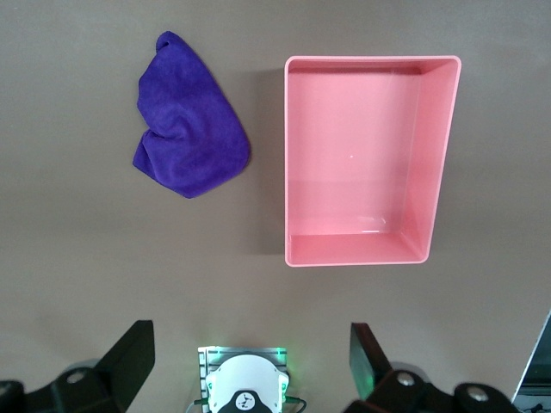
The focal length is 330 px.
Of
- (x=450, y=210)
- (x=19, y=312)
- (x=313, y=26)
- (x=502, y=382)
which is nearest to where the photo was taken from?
(x=313, y=26)

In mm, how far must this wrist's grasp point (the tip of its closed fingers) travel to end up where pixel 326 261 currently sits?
403

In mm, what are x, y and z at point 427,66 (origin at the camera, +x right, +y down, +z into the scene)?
(226, -213, 498)

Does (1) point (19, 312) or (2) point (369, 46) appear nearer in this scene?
(2) point (369, 46)

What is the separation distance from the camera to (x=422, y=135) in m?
0.546

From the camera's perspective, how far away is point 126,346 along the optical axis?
124 millimetres

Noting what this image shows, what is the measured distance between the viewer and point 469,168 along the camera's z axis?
1.978 ft

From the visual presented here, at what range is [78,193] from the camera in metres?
0.600

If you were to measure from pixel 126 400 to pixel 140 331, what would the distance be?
0.025m

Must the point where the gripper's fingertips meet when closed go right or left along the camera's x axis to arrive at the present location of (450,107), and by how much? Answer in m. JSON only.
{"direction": "right", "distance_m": 0.254}

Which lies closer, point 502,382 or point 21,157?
point 21,157

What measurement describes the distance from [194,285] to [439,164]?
50.2 cm

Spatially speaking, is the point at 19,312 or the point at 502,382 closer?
the point at 19,312

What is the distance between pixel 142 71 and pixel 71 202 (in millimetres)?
274

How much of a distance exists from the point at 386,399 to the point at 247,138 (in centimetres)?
52.0

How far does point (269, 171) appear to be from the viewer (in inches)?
23.48

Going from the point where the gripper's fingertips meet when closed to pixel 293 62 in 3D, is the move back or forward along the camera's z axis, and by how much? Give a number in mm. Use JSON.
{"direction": "forward", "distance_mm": 293}

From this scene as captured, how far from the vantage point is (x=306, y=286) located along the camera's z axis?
686mm

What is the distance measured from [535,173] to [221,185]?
581 millimetres

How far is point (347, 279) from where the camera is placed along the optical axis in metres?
0.682

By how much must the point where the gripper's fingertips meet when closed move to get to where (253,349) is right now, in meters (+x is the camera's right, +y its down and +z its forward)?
(-0.043, 0.259, 0.581)

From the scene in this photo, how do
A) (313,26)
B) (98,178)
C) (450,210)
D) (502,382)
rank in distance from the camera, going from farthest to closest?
(502,382), (450,210), (98,178), (313,26)

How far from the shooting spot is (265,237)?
643mm

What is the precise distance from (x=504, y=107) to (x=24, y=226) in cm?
89.0

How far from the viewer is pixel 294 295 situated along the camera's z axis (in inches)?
27.31

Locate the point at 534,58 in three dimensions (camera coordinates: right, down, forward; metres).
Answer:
(0.419, -0.245, 0.540)

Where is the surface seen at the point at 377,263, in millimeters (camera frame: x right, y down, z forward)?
(166, 93, 554)
